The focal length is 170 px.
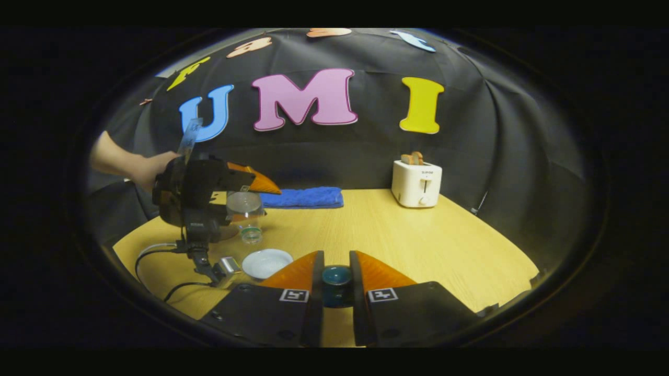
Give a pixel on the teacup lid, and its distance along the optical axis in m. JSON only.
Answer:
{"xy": [336, 282], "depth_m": 0.097}

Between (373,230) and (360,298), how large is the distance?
1.157 ft

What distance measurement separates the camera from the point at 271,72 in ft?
1.570

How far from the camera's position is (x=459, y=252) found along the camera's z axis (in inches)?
10.16

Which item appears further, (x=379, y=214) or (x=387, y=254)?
(x=379, y=214)

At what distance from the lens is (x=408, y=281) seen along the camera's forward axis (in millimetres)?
82

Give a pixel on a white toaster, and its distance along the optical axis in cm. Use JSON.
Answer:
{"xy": [416, 183], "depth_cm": 47.4}

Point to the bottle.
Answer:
(245,214)

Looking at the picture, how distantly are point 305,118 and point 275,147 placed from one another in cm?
17.9

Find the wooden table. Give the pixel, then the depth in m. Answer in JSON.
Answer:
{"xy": [397, 245], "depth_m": 0.329}

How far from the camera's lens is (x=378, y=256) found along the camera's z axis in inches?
11.85

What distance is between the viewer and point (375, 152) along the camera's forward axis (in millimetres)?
632

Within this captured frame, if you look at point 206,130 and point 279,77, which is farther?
point 206,130

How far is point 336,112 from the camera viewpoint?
55.1 cm

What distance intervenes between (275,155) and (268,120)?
0.168 meters

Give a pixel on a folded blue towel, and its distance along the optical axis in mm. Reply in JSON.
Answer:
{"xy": [303, 198], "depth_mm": 612}

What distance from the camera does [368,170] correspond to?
676 millimetres

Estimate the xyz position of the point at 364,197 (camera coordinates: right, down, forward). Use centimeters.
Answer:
(11.3, 2.1, 65.3)

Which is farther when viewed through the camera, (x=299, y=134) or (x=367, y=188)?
(x=367, y=188)

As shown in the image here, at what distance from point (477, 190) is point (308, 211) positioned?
2.725ft

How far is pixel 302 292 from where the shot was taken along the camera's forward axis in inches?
2.74

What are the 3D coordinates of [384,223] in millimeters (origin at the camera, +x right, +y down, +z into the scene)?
(136, 96, 438)
